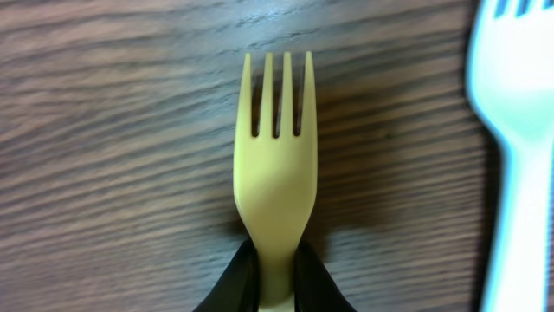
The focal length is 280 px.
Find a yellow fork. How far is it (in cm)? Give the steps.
Pixel: (275, 160)
Edges: (234, 182), (316, 182)
Size in the image = 316 - 234 = 82 px
Actual size ≈ 2.4 cm
Depth = focal length · actual size / size in the image = 280 · 2.4 / 82 = 8.2 cm
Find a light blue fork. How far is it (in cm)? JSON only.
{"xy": [511, 55], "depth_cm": 7.4}
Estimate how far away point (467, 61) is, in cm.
7.9
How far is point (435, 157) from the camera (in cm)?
8.7
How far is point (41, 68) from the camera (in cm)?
8.6
